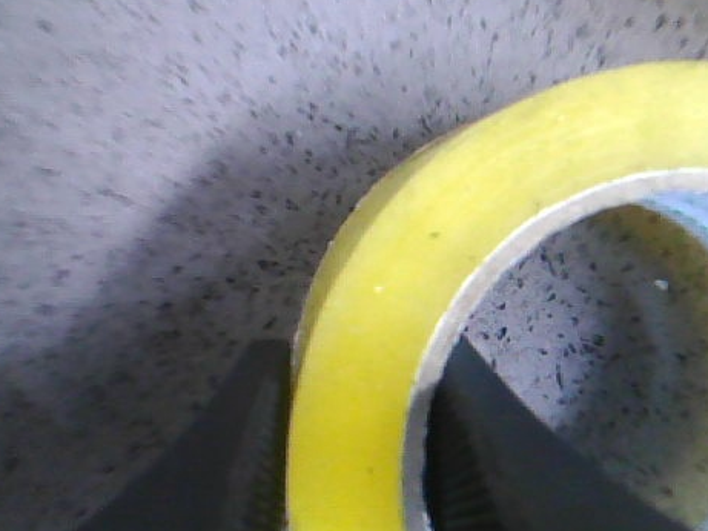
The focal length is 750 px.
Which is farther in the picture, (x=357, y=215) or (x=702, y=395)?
(x=702, y=395)

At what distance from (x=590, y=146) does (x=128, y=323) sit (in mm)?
128

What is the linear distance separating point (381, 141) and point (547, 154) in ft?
0.301

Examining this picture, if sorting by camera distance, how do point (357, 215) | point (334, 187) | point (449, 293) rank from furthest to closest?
point (334, 187) → point (357, 215) → point (449, 293)

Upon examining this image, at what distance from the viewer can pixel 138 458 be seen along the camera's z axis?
0.185 metres

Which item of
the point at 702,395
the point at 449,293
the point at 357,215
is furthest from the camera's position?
the point at 702,395

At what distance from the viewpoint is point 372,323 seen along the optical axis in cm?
9.5

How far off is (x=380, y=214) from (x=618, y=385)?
10.7 centimetres

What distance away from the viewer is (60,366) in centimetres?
18.6

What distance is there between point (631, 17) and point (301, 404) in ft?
0.436

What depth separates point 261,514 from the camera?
0.089 meters

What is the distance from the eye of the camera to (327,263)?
0.382 feet

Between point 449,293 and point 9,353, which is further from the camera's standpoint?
point 9,353

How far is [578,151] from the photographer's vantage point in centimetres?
9.3

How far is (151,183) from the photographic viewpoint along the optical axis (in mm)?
186

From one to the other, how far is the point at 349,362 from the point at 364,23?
11.3 cm

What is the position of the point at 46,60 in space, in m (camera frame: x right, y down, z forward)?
(-0.077, -0.051, 0.188)

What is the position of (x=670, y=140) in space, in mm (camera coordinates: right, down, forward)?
(40, -16, 93)

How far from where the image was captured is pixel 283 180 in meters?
0.184

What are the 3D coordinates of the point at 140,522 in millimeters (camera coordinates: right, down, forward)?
(-19, 22, 69)

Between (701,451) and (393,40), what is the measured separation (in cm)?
11.4

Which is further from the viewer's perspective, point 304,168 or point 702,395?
point 304,168

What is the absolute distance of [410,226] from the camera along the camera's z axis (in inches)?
3.72
